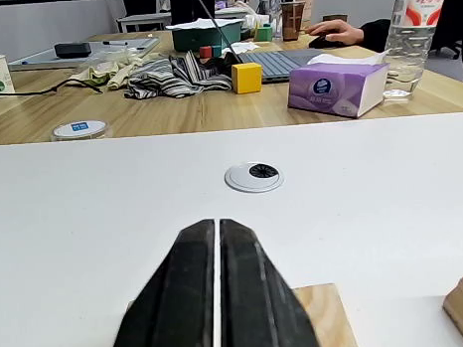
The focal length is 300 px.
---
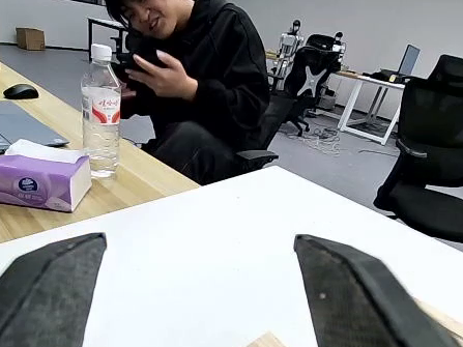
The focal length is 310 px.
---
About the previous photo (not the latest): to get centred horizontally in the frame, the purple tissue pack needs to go left.
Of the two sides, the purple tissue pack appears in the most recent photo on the left.
